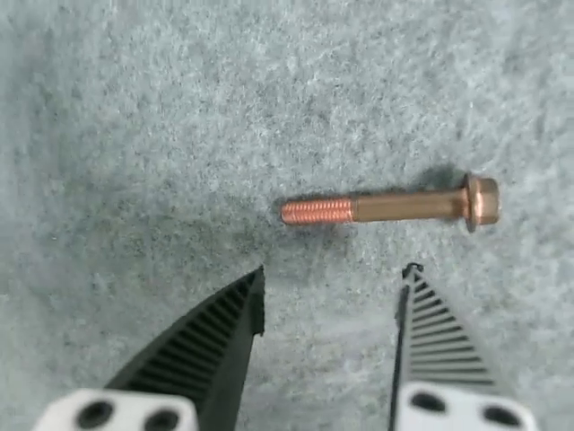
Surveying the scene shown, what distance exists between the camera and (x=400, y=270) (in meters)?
0.15

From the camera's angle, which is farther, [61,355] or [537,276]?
[61,355]

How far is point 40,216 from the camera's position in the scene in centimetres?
18.9

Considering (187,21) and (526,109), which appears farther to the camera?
(187,21)

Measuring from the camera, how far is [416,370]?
82mm

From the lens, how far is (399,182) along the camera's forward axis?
0.15 metres

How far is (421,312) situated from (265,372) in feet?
0.31

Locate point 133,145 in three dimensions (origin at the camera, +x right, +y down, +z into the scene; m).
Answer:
(-0.065, -0.029, 0.171)

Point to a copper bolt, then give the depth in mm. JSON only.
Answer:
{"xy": [385, 207], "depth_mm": 141}

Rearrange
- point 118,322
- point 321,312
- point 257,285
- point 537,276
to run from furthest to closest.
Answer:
point 118,322 > point 321,312 > point 537,276 > point 257,285

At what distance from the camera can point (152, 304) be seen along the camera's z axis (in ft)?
0.60

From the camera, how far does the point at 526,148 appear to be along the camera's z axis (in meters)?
0.14

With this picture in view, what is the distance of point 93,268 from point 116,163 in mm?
50

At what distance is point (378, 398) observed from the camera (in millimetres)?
164

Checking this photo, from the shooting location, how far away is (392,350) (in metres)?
0.16

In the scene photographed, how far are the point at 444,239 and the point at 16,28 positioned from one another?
0.648 feet

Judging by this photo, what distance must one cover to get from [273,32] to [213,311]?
0.10 metres

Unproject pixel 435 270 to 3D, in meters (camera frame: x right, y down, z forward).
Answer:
(0.054, 0.020, 0.149)
